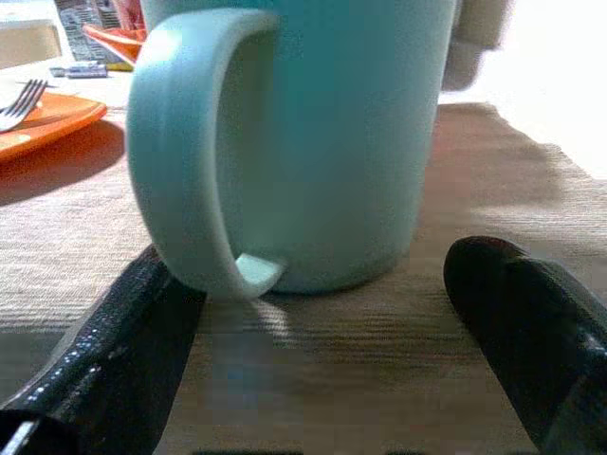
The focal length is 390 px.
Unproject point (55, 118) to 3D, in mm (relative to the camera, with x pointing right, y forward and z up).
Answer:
(-150, 234, 64)

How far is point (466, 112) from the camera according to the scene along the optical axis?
0.25 meters

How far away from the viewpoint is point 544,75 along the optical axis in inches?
9.43

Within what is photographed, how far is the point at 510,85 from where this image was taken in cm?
27.0

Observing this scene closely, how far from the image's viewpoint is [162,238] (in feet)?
0.18

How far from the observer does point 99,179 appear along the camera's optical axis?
6.69 inches

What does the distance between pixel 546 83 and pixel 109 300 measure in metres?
0.27

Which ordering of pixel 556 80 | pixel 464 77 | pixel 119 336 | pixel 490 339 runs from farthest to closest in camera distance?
pixel 464 77 > pixel 556 80 > pixel 490 339 > pixel 119 336

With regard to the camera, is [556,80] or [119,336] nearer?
[119,336]

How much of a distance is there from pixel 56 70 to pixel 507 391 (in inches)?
20.04

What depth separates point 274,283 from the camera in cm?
8.8

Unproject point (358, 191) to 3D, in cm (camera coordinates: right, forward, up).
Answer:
(1.3, 8.7, 0.7)

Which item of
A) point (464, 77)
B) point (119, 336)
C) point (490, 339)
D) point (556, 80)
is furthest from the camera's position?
point (464, 77)

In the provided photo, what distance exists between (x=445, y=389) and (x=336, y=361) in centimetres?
2.4

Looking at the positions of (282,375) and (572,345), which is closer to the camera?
(572,345)

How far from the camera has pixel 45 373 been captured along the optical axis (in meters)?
0.05

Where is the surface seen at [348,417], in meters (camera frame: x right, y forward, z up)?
(0.010, 0.084, -0.042)

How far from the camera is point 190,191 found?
52mm

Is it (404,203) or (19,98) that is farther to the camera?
(19,98)

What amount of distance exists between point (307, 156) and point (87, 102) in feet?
0.74

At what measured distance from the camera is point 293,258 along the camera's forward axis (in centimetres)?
9.2

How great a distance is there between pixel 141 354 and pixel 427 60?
78 millimetres

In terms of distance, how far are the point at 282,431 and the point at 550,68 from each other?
0.855 feet
